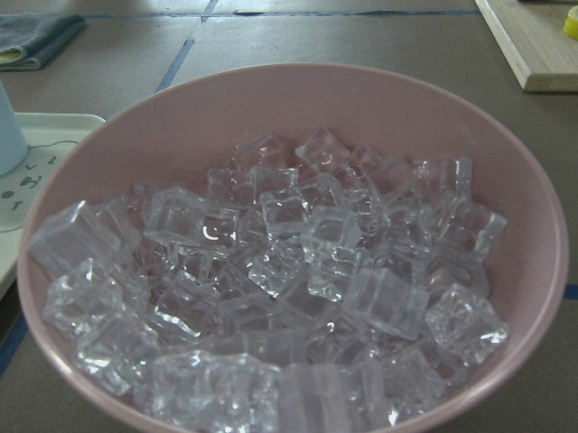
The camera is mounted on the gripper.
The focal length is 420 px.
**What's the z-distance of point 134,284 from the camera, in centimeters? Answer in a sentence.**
Point 134,284 is at a depth of 18.3 centimeters.

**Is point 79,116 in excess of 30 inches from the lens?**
Nope.

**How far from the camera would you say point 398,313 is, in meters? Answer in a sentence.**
Looking through the camera, point 398,313 is about 0.155 meters away.

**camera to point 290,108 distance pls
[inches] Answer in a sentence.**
The z-distance from the camera to point 290,108 is 9.7 inches.

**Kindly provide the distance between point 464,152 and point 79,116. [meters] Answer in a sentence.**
A string stretched from point 464,152 to point 79,116 would measure 0.324 meters.

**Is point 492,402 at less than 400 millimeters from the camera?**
Yep.

